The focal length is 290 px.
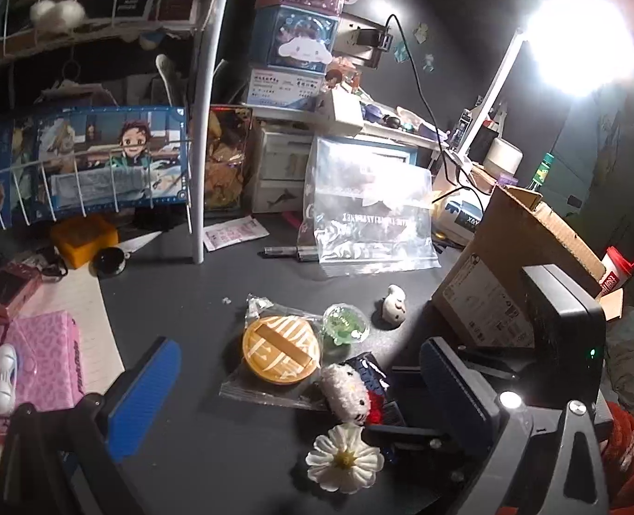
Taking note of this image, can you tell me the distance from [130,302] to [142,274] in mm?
42

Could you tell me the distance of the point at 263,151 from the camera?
13.59 inches

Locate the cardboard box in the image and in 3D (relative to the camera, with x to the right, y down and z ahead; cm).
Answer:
(516,263), at (20.0, 0.6, 23.5)

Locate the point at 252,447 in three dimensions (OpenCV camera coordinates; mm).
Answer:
(-48, 147, 181)

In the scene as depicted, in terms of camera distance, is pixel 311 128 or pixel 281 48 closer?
pixel 281 48

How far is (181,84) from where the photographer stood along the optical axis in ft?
1.066

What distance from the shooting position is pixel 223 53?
0.355 metres

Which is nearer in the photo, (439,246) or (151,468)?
(151,468)

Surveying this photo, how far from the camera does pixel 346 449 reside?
0.570 feet

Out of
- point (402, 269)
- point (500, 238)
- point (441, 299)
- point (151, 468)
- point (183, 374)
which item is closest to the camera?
point (151, 468)

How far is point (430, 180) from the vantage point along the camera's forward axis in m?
0.439

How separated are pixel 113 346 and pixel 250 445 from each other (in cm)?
15.0

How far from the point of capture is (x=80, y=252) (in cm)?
23.4

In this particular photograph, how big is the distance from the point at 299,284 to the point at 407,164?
25.8 cm

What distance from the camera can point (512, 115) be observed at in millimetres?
573

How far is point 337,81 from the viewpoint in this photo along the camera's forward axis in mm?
361

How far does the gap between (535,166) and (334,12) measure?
613 mm

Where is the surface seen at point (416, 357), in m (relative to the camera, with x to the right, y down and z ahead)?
(0.110, 0.109, 0.285)
